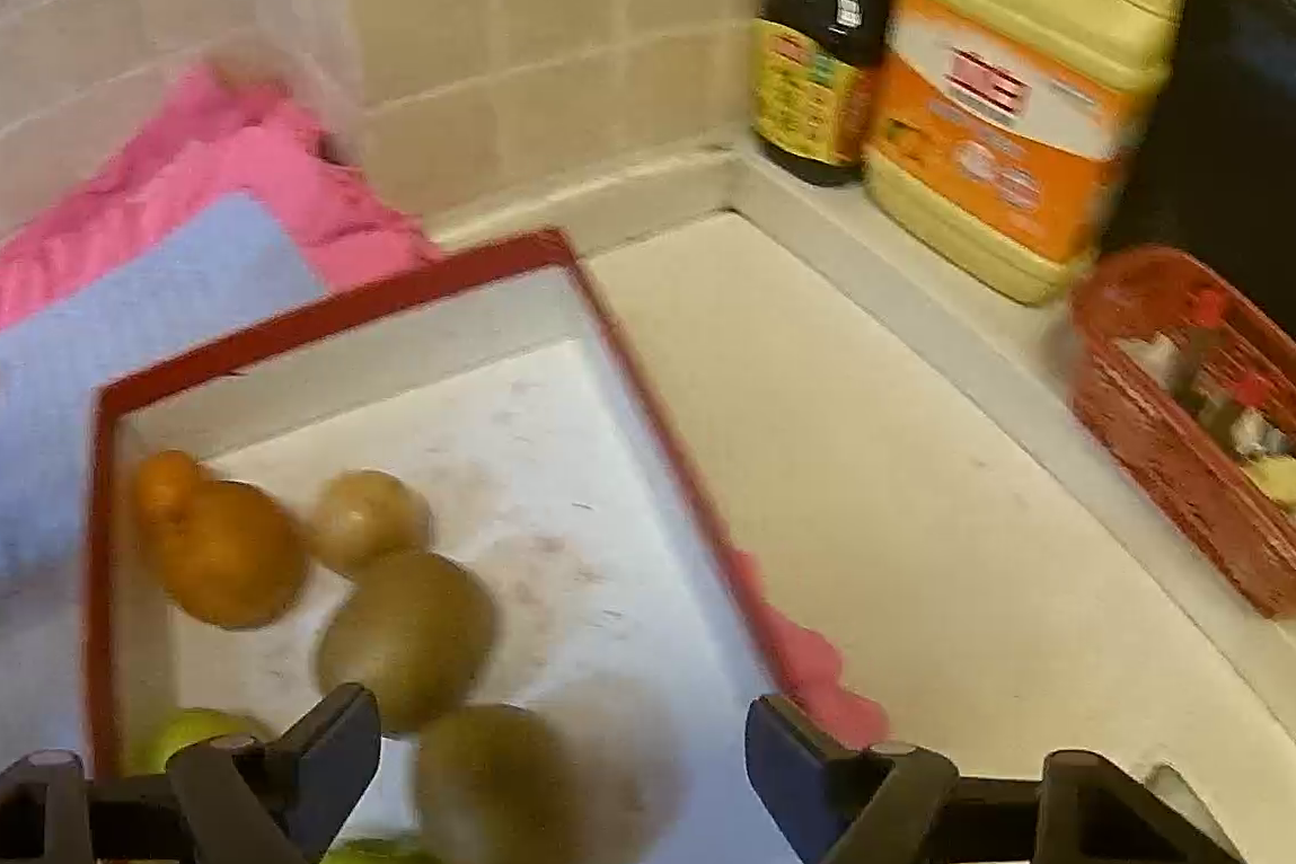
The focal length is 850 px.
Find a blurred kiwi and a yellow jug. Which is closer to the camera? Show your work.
Blurred kiwi: at (517, 798), depth ~ 23.7 cm
Yellow jug: at (1014, 86), depth ~ 33.3 cm
Comparison: 23.7 < 33.3
Closer: blurred kiwi
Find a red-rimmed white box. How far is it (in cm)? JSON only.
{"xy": [336, 306], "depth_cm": 34.6}
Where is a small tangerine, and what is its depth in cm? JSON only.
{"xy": [166, 481], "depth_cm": 33.2}
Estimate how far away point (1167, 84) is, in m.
0.304
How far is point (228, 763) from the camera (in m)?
0.088
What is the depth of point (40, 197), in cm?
47.1
